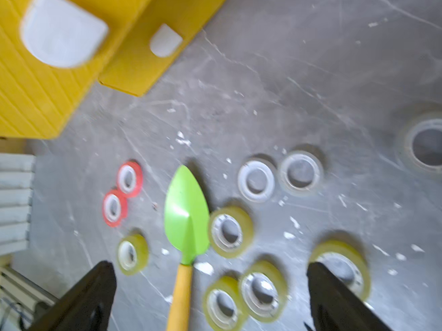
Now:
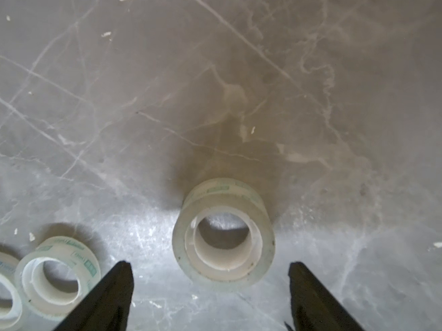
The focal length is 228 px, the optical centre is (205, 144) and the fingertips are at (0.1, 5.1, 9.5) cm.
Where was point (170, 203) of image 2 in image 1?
[387, 133]
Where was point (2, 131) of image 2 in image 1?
[284, 93]
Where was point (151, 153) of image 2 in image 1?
[376, 102]
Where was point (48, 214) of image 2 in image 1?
[298, 138]
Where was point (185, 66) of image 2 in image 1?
[408, 53]
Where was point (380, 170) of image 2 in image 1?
out of view
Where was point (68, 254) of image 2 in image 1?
[311, 157]
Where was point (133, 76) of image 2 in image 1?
[371, 61]
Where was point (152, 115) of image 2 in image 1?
[380, 81]
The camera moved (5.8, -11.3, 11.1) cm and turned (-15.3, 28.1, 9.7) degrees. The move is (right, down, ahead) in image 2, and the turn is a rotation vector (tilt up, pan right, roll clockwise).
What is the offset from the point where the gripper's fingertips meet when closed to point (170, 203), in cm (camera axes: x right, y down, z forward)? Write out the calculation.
In image 1: (387, 133)
Lens distortion: small
With the camera's turn undone = (387, 133) rotated by (15.3, -28.1, -9.7) degrees = (244, 60)
Parallax in y = 60 - 203 = -143 px
Pixels from centre = 60 - 144 = -84 px
Depth = (focal length * move down - pixels from centre * move ahead) / parallax = (228 * (-11.3) - (-84) * 11.1) / (-143) = (-2576.4 - (-932.4)) / (-143) = -1644 / (-143) = 11.5 cm
Right of the camera: about -1.7 cm
Down from the camera: about 2.8 cm
From the fingertips = (right, down, depth) - fingertips = (-1.7, 2.8, 11.5) - (0.1, 5.1, 9.5) = (-1.8, -2.3, 2.0) cm
Between the fingers? no
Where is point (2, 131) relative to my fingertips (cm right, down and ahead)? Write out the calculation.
In image 1: (284, 93)
Lens distortion: small
With the camera's turn undone = (284, 93) rotated by (15.3, -28.1, -9.7) degrees = (155, 22)
Parallax in x = 155 - 2 = 153 px
Pixels from centre = 155 - 205 = -50 px
Depth = (focal length * move right - pixels from centre * move ahead) / parallax = (228 * 5.8 - (-50) * 11.1) / 153 = (1322.4 - (-555)) / 153 = 1877.4 / 153 = 12.3 cm
Right of the camera = (x - centre x) * depth / focal length = (2 - 205) * 12.3 / 228 = -11.0 cm
Down from the camera = (y - centre y) * depth / focal length = (131 - 144) * 12.3 / 228 = -0.7 cm
From the fingertips = (right, down, depth) - fingertips = (-11.0, -0.7, 12.3) - (0.1, 5.1, 9.5) = (-11.1, -5.8, 2.8) cm
Between the fingers? no
